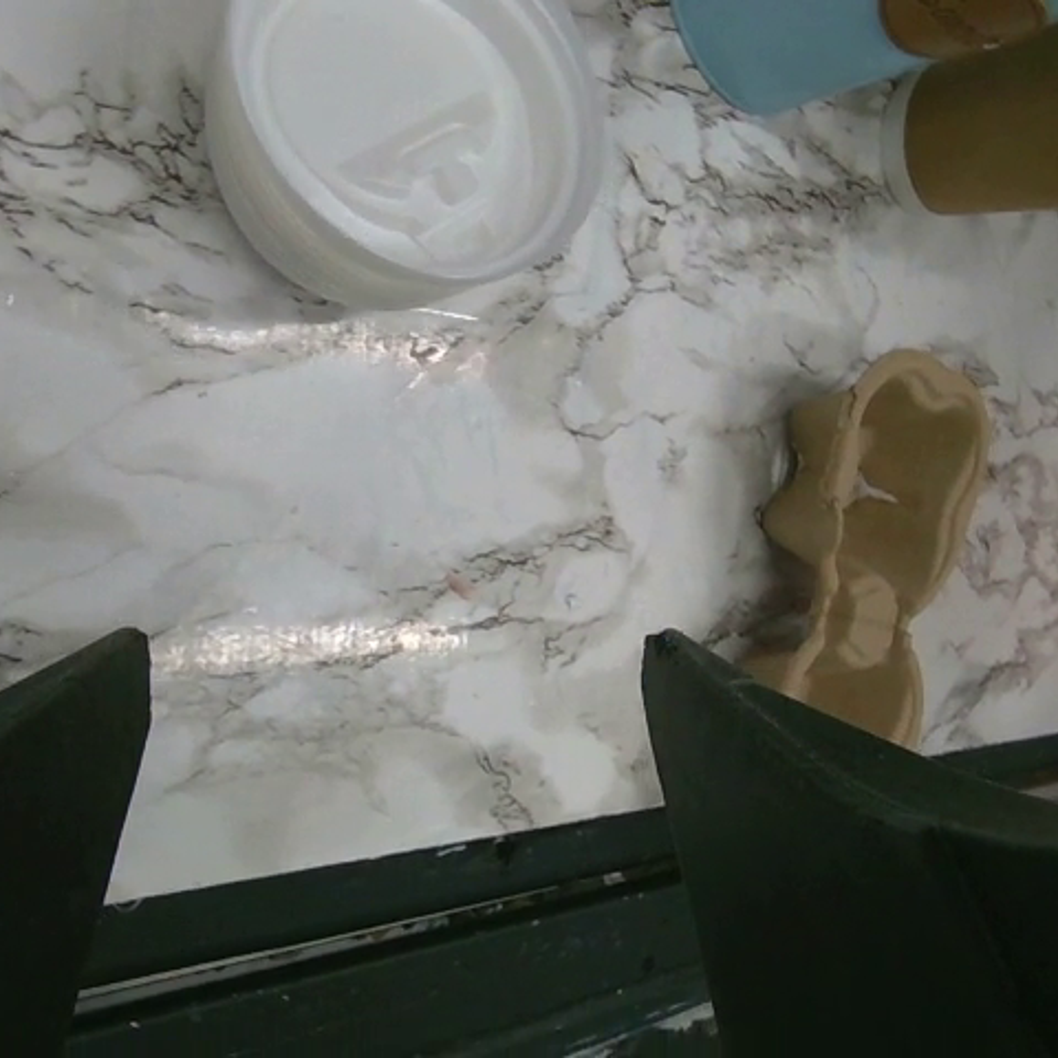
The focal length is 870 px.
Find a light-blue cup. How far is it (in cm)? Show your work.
Position in the image: (772, 56)
Edge pixels: (693, 57), (924, 57)
Apparent span = 924 - 693 = 231 px
True span ≈ 7.6 cm
Depth = focal length * true span / apparent span = 870 * 7.6 / 231 = 28.6 cm
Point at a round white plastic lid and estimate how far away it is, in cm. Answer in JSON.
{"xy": [391, 111], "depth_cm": 20.4}
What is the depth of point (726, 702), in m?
0.109
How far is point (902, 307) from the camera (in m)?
0.406
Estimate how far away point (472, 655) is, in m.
0.297
